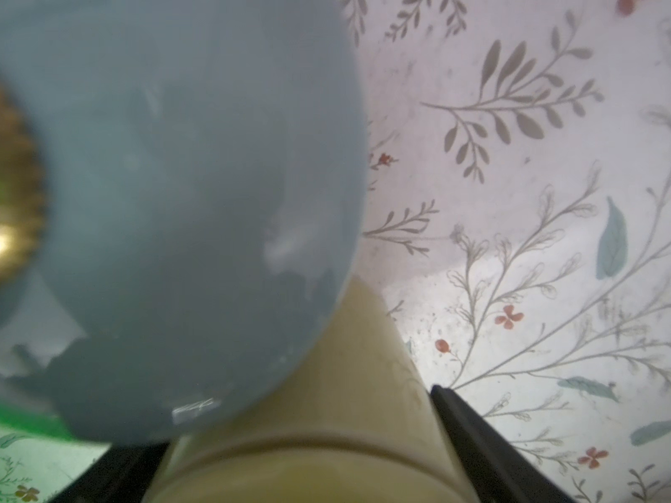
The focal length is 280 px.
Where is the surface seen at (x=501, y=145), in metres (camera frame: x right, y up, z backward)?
(0.067, 0.040, -0.120)

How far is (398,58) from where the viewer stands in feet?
0.354

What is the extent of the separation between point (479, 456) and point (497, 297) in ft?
0.271

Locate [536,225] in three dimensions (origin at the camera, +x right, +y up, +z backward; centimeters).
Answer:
(8.7, 1.1, -13.1)

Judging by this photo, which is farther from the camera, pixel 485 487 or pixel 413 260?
pixel 413 260

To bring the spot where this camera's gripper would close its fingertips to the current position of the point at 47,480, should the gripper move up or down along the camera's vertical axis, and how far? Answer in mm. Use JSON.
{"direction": "down", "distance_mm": 78}

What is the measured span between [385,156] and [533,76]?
0.200ft

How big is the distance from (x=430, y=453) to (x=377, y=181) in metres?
0.088

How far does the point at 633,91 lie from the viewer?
11.8 centimetres

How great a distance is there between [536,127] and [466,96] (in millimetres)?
31

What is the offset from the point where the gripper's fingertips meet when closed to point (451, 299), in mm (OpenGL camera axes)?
(63, 28, -44)

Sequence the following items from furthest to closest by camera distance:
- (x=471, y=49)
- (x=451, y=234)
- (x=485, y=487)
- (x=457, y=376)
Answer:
(x=457, y=376) > (x=451, y=234) > (x=471, y=49) > (x=485, y=487)

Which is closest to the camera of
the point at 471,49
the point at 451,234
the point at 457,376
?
the point at 471,49

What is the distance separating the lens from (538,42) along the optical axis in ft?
0.363

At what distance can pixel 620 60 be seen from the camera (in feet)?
0.376

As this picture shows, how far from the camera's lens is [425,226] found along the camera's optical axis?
0.128 m

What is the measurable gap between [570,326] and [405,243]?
0.092 metres

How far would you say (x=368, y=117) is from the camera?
0.364 feet

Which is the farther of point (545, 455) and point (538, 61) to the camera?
point (545, 455)

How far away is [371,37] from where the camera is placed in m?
0.105

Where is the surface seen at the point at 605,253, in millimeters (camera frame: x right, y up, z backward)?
(120, -1, -138)

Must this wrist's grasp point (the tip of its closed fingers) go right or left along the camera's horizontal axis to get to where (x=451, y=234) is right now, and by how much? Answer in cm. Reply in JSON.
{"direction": "right", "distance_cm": 5.9}

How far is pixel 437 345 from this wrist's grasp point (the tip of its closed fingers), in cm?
7.8

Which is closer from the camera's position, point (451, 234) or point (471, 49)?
point (471, 49)

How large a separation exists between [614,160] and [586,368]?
0.315ft

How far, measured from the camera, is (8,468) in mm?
149

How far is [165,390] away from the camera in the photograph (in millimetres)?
42
